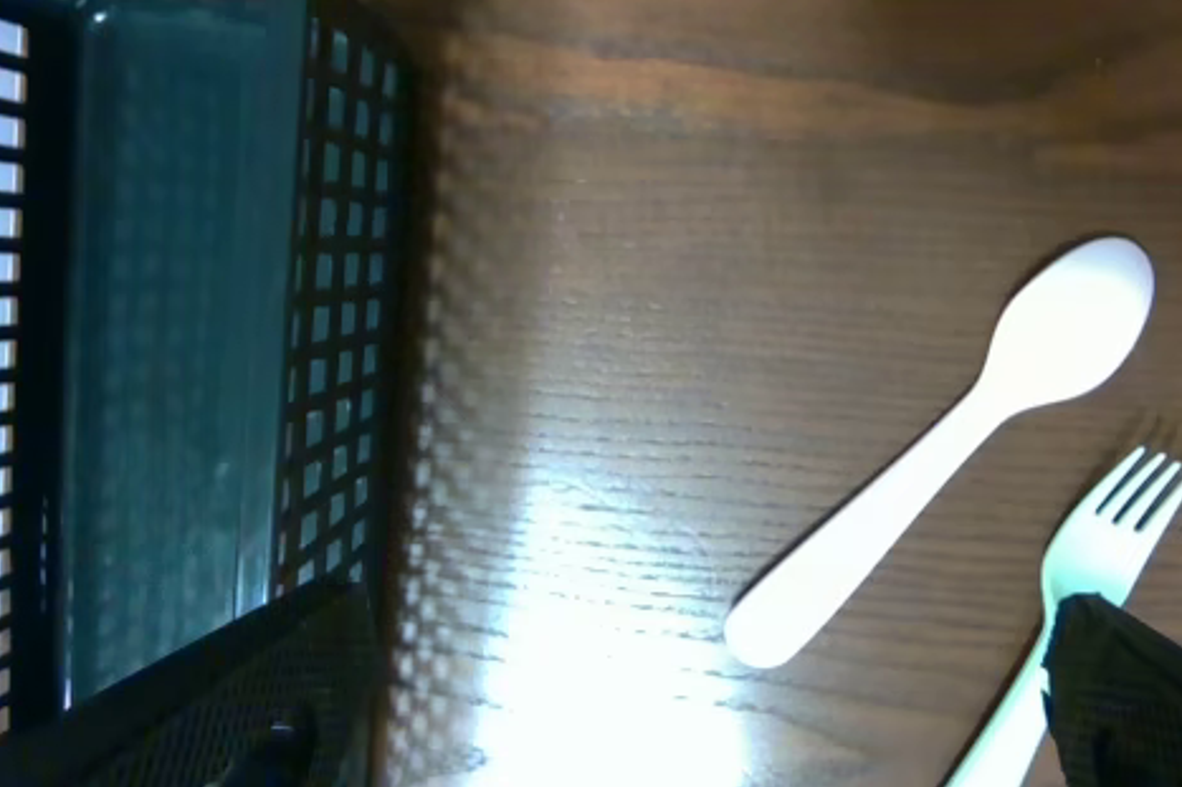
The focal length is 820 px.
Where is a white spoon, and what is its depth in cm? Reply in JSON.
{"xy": [1069, 330], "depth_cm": 22.5}
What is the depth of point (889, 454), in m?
0.235
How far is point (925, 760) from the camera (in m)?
0.244
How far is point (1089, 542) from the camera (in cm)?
23.0
